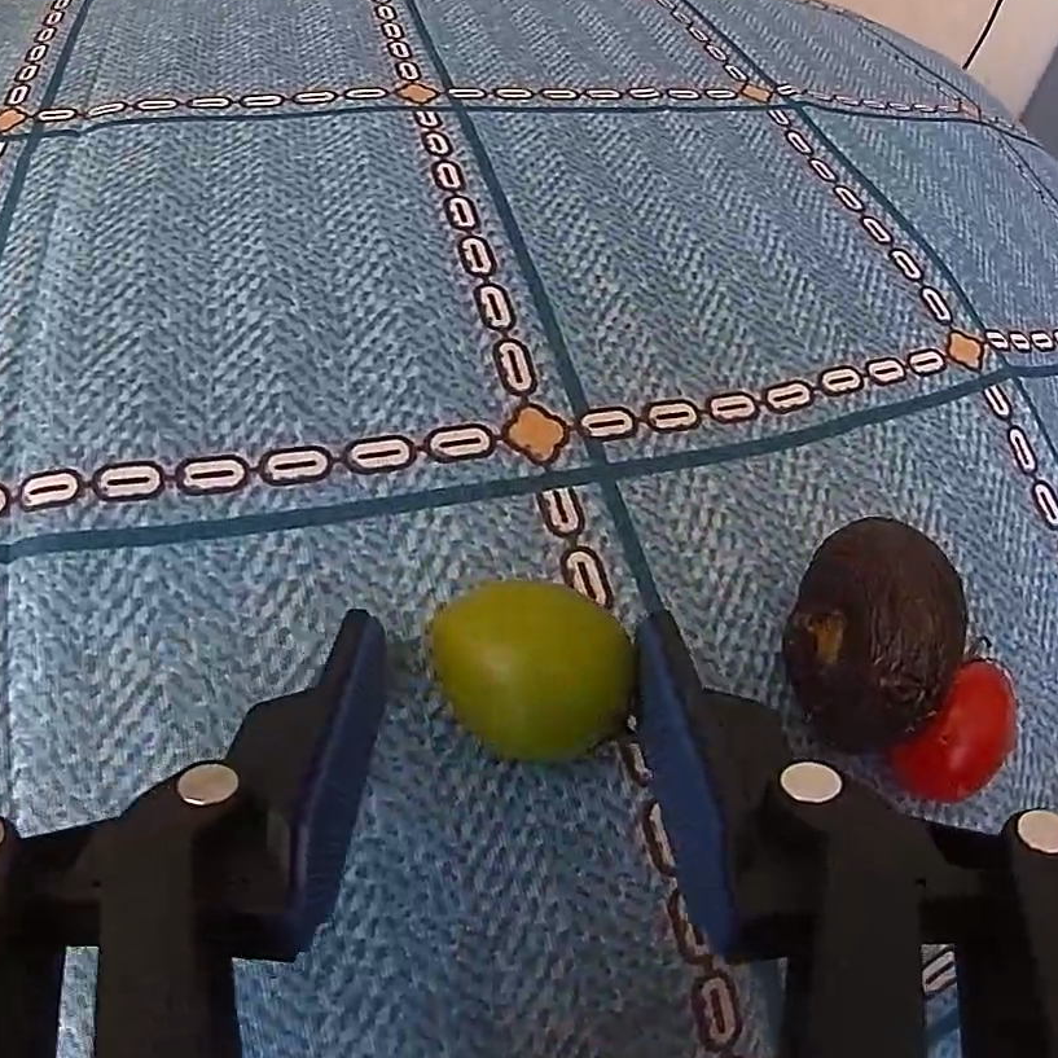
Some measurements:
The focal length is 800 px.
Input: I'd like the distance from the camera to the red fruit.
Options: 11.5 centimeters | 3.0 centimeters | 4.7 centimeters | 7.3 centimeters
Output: 11.5 centimeters
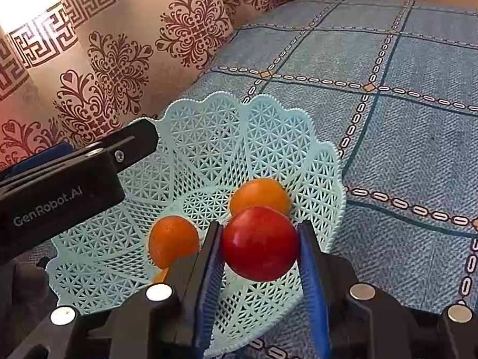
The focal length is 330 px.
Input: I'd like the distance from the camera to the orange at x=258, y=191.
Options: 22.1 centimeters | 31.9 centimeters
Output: 22.1 centimeters
